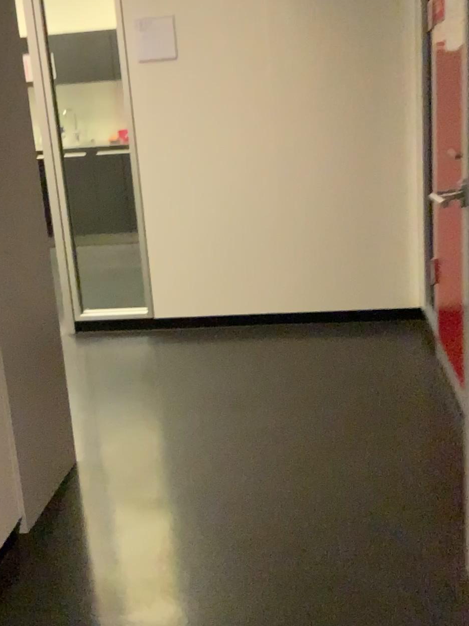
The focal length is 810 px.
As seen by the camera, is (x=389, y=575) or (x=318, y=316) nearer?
(x=389, y=575)

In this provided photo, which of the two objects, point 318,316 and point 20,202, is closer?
point 20,202

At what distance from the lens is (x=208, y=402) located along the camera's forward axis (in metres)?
3.52

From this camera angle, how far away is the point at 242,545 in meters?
2.43

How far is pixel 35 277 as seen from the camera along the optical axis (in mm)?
2717

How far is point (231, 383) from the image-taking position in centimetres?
372

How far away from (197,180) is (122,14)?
3.11 ft

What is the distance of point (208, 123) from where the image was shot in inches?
167

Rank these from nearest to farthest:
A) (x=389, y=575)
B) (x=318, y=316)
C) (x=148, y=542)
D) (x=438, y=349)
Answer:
1. (x=389, y=575)
2. (x=148, y=542)
3. (x=438, y=349)
4. (x=318, y=316)

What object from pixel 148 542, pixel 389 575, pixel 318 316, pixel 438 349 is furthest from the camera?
pixel 318 316

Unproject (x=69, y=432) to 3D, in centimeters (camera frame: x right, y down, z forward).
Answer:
(-62, 45, 301)

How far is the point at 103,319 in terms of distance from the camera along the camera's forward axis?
15.5 feet

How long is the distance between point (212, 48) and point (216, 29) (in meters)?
0.10

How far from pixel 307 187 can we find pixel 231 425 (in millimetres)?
1566

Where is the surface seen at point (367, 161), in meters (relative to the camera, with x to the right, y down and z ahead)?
(0.70, -0.80, 4.23)

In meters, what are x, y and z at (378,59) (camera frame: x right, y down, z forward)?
(0.74, -1.29, 4.07)

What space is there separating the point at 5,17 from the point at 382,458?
6.43 feet

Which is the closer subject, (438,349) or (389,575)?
(389,575)

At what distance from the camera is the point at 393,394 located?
3.45 m

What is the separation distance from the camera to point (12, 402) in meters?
2.53

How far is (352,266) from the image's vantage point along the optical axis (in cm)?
440

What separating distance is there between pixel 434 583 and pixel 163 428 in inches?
54.5

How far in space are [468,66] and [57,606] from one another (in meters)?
1.76
